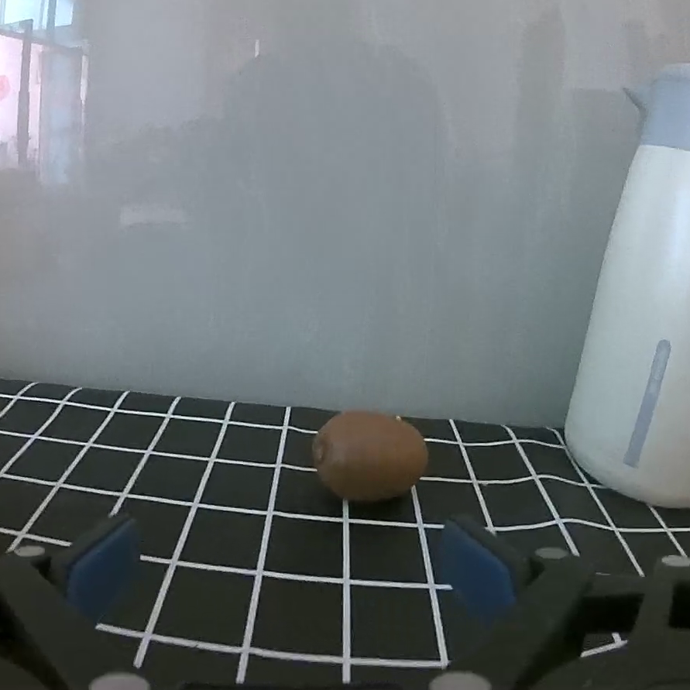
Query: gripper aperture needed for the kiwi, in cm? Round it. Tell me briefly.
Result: It's about 6cm across.
